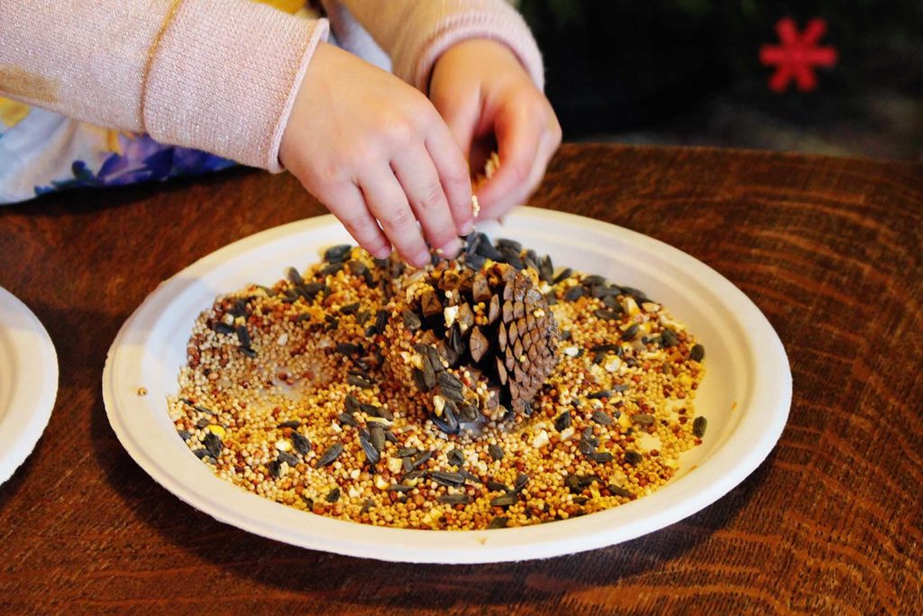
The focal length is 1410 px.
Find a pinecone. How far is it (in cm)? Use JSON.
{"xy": [475, 335], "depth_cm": 43.5}
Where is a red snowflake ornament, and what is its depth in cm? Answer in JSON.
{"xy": [797, 54], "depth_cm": 96.0}
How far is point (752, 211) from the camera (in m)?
0.54
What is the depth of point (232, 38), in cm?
42.3
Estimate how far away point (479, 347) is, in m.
0.44
